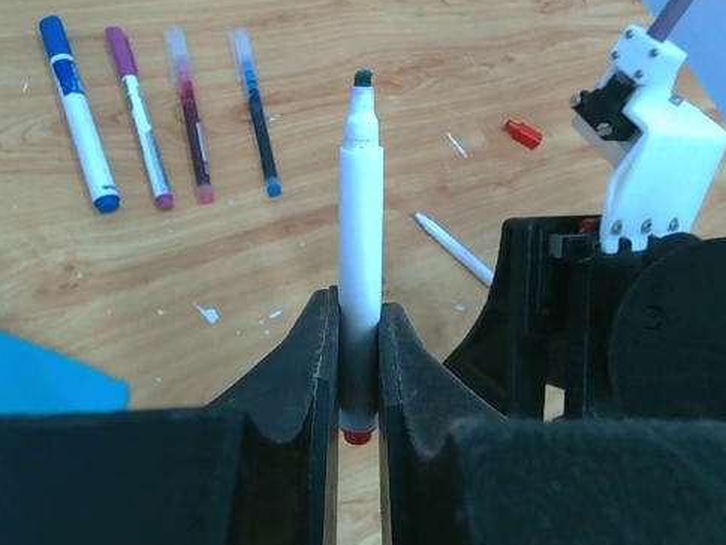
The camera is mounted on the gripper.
Longest visible extent of the white pen at (363, 156)?
[A] 4.6 centimeters
[B] 7.9 centimeters
[C] 13.4 centimeters
[D] 22.8 centimeters
B
How far from the camera would you say the thin white stick at (430, 225) is?
[A] 30.5 centimeters
[B] 44.1 centimeters
B
Tell me the distance from the camera to the white pen at (363, 156).
[A] 26.6 centimeters
[B] 17.6 centimeters
[C] 11.6 centimeters
[D] 7.7 centimeters
C
